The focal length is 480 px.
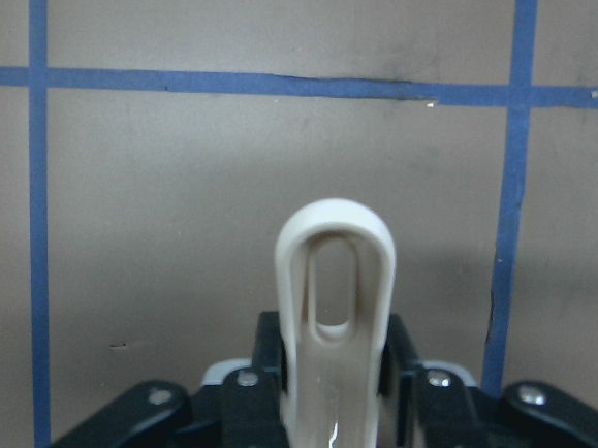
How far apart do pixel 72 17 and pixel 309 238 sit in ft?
0.651

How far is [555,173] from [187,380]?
208 mm

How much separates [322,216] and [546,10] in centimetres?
17.3

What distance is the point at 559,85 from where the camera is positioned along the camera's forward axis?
222mm

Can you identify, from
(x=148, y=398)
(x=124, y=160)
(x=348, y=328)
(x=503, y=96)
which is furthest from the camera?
(x=124, y=160)

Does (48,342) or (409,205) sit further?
(48,342)

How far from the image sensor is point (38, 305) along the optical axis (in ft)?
0.835

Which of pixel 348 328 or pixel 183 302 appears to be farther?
pixel 183 302

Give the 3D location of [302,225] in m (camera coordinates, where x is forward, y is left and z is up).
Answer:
(0.124, -0.001, 0.000)

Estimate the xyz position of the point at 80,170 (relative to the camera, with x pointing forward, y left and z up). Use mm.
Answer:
(248, 114, 28)

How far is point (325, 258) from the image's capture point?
0.778 ft

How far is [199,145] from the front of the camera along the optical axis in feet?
0.790

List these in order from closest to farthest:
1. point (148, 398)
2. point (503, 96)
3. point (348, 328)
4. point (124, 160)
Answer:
point (148, 398) < point (348, 328) < point (503, 96) < point (124, 160)

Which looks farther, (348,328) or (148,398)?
(348,328)

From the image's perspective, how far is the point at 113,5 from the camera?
0.241m

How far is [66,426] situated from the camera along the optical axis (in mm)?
257

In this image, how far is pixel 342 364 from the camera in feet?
0.494

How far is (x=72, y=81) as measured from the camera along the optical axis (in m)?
0.245

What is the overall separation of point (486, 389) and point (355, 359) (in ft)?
0.390

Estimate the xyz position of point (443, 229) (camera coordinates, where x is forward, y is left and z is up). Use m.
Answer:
(0.231, -0.070, -0.003)

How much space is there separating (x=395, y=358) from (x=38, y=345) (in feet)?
0.702

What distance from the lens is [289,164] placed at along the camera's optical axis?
23.7cm

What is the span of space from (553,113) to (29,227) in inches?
10.55
